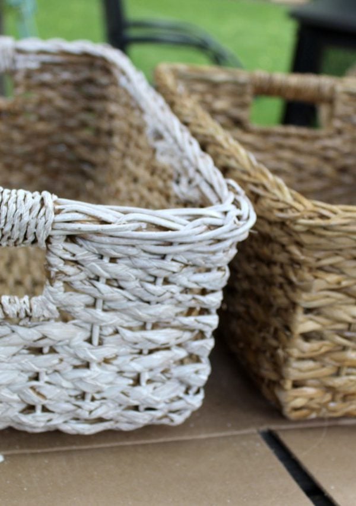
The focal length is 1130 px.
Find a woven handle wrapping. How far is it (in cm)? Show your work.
Pixel: (293, 86)
Endpoints: (250, 81), (334, 91)
Apparent size = sqrt((334 - 250)^2 + (91 - 81)^2) = 85 px
Physical size: about 10.5 cm
Depth = focal length * physical size / apparent size = 1130 * 10.5 / 85 = 139.6 cm
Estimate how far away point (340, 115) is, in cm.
140.3
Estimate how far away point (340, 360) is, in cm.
106.8
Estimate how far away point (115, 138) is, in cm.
133.8
